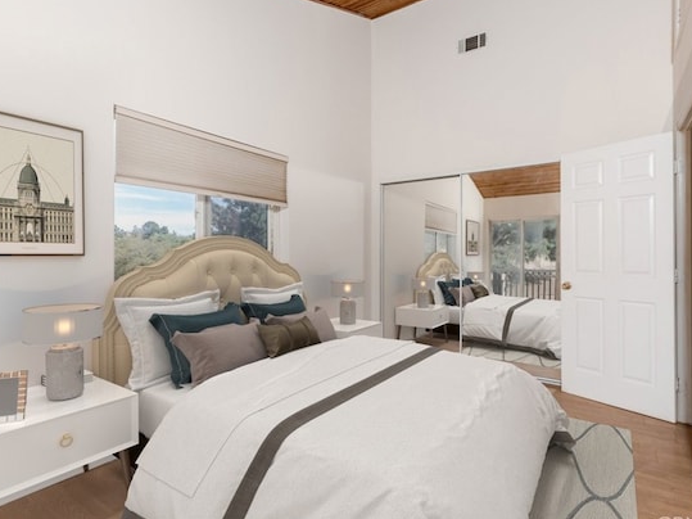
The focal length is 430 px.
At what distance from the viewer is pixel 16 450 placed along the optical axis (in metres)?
1.66

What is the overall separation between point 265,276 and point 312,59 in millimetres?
2253

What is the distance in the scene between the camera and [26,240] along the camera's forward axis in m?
2.14

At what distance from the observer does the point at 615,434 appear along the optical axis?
9.58ft

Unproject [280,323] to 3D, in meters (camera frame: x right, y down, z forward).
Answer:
(-0.43, 0.42, 2.77)

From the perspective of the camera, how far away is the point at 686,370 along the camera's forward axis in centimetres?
328

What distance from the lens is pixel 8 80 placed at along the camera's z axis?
210 cm

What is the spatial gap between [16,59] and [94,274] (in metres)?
1.18

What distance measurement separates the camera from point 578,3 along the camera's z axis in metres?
3.81

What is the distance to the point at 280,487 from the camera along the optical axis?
4.76 ft

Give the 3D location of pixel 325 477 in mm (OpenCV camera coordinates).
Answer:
(-69, 710, 1388)

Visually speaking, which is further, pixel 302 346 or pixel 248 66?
pixel 248 66

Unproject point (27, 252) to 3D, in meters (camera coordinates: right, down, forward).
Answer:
(-1.65, -0.04, 2.14)

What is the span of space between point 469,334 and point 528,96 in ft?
7.73

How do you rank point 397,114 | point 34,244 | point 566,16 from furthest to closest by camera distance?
point 397,114 > point 566,16 > point 34,244

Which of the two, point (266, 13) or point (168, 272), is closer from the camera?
point (168, 272)

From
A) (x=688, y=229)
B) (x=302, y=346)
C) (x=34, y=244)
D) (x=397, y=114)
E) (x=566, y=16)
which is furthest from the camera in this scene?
(x=397, y=114)

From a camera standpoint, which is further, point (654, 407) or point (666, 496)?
point (654, 407)

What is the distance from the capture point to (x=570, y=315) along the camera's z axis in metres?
3.72

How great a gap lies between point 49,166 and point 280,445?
192cm

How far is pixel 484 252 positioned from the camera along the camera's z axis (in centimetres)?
431

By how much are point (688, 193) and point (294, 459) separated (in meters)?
3.43

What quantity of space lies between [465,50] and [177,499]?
4.50 metres
